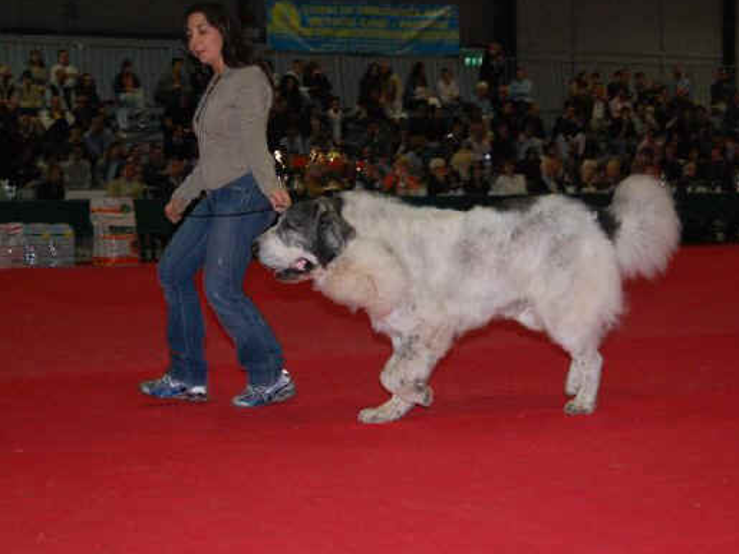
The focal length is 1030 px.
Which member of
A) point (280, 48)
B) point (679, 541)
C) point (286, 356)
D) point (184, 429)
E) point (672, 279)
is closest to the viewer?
point (679, 541)

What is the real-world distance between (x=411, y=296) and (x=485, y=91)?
1771 centimetres

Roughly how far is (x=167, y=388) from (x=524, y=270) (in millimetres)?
2287

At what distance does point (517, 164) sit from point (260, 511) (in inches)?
673

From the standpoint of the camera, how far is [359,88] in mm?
22376

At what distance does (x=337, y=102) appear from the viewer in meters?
20.8

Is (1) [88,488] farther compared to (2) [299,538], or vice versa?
(1) [88,488]

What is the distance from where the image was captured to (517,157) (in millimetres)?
21135

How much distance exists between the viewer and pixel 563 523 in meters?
3.73

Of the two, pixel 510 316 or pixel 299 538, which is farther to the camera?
pixel 510 316

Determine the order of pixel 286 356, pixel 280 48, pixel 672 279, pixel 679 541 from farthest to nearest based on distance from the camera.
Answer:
pixel 280 48, pixel 672 279, pixel 286 356, pixel 679 541

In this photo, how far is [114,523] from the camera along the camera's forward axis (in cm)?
384

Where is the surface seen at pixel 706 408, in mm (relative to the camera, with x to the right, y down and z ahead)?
(1905, 742, 5774)

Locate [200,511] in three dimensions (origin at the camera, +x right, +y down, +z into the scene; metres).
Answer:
(-0.65, 0.90, 3.97)

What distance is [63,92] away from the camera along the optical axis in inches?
798

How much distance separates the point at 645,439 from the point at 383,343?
372 cm

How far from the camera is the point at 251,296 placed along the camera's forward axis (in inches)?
481

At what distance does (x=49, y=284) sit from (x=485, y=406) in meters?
8.97

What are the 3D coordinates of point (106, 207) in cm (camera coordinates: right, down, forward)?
(-427, -113, 1698)

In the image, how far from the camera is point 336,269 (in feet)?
18.6

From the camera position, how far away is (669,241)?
6.21m

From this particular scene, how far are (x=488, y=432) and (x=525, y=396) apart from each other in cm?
110

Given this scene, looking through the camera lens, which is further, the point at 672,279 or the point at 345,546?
the point at 672,279
